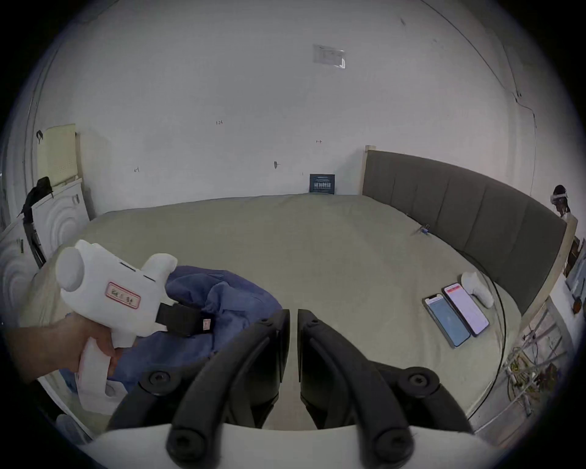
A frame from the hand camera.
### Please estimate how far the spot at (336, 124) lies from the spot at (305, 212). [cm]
approx. 67.5 cm

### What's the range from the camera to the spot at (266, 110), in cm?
approx. 83.8 cm

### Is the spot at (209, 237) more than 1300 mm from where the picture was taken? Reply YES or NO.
NO

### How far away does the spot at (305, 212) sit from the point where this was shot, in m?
approx. 0.744 m

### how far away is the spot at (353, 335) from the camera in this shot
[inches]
approx. 10.0 in

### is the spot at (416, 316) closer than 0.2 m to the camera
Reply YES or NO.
NO

